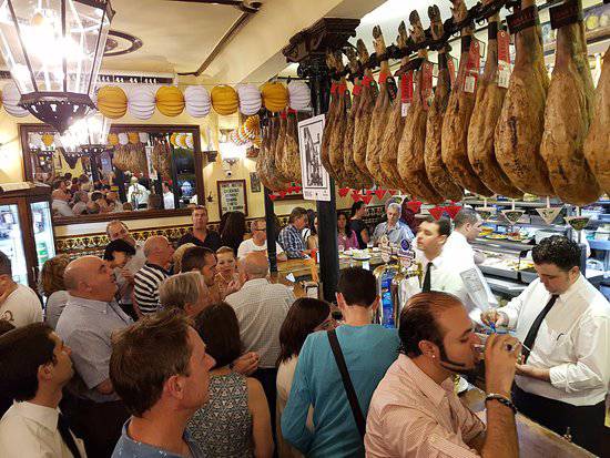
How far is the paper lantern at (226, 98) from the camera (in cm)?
376.2
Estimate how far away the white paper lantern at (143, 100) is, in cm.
353.7
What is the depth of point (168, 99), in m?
3.662
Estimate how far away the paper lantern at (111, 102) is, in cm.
344.7
